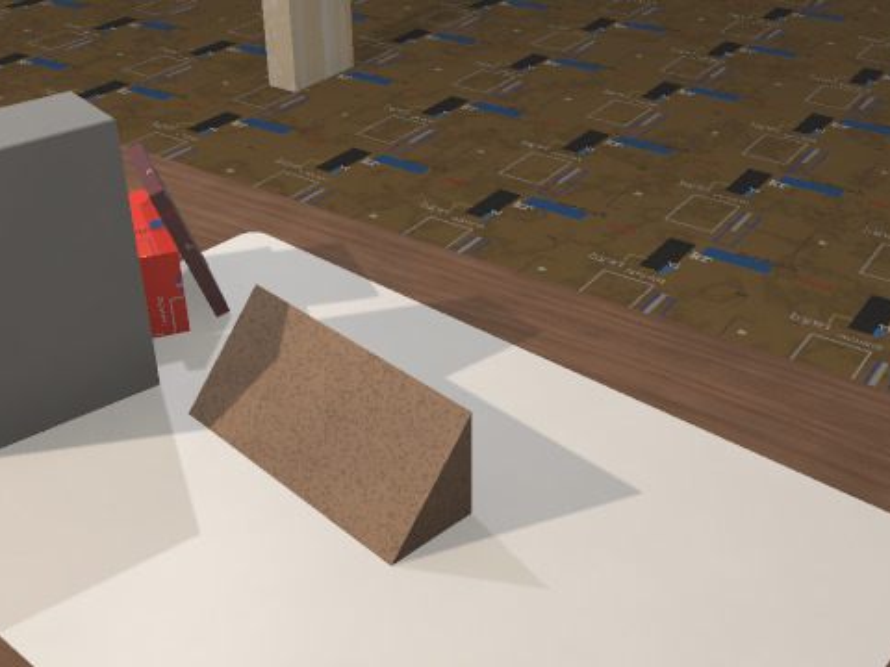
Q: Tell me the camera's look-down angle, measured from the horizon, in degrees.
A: 32
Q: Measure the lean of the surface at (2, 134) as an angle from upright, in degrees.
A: 90
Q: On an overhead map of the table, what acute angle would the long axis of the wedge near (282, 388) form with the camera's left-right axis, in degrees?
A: 46
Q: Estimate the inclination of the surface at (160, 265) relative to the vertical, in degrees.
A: 1
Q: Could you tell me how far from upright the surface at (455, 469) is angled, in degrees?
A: 1
